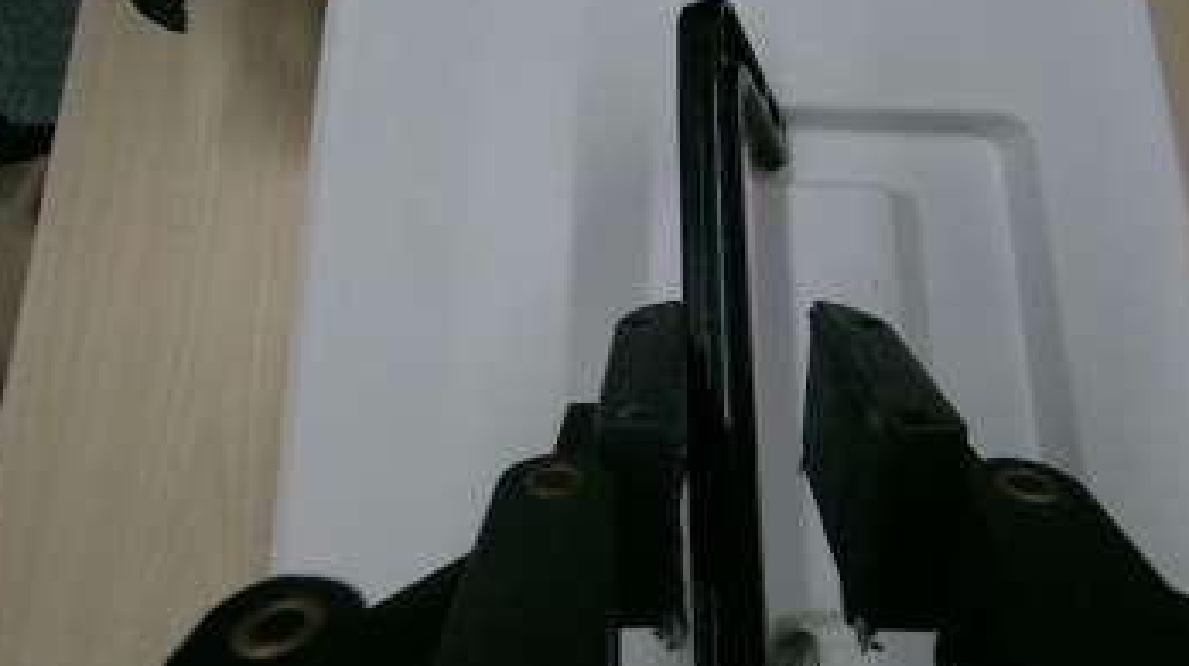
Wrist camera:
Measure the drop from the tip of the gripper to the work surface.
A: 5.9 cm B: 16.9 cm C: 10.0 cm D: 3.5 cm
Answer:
B
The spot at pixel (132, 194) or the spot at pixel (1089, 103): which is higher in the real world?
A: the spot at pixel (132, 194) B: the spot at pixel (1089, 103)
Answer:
B
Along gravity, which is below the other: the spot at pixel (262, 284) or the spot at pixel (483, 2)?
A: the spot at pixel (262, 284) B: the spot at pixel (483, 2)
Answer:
A
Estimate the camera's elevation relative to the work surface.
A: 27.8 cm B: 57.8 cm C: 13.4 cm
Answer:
A
